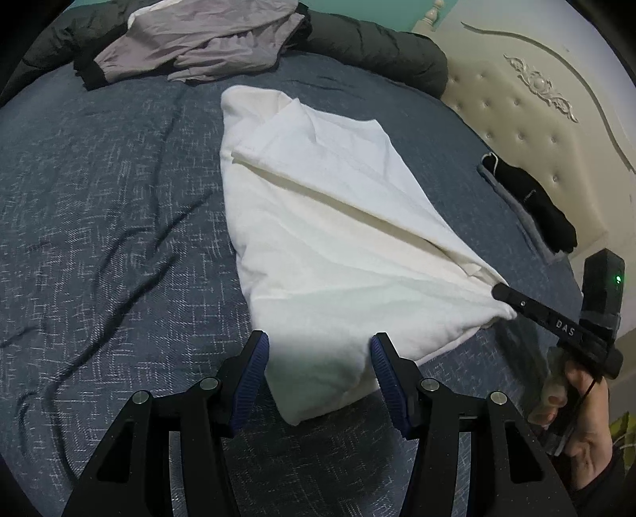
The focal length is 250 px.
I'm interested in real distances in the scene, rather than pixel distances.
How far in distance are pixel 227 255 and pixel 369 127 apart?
321mm

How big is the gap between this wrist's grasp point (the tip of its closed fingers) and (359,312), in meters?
0.031

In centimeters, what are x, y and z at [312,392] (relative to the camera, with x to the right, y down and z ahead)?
(-0.3, 6.9, 12.4)

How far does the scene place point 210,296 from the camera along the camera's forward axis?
152 millimetres

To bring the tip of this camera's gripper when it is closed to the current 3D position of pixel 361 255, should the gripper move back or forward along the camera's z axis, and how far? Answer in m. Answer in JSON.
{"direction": "forward", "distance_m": 0.048}

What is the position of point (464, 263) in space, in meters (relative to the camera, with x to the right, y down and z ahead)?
(0.142, -0.005, 0.206)

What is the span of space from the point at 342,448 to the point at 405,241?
16.6cm

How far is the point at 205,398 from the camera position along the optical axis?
6.6 centimetres

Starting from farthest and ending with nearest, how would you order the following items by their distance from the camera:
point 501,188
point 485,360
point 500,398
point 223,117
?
point 501,188
point 223,117
point 485,360
point 500,398

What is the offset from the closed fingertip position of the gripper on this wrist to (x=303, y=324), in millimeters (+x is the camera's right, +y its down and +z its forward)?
(-8, -4, 4)

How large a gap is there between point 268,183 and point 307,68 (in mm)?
514

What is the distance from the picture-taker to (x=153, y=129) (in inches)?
7.45

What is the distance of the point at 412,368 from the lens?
85 millimetres

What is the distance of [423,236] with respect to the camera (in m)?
0.198

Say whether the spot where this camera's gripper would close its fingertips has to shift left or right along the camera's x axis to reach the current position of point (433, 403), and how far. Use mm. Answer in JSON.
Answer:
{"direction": "right", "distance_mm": 38}

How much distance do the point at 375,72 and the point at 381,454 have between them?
103.3cm

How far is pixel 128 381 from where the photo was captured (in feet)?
0.335

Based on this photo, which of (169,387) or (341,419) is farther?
(341,419)

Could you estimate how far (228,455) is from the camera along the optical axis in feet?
0.328

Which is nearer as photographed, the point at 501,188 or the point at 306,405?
the point at 306,405

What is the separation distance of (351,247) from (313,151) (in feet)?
0.348

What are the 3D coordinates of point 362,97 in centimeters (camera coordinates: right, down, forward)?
(10.7, -40.5, 46.7)

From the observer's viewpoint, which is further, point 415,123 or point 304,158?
point 415,123

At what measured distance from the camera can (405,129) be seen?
44.9 centimetres

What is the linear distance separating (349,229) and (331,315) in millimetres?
76

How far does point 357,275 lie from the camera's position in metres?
0.168

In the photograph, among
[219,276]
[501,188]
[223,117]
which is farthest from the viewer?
[501,188]
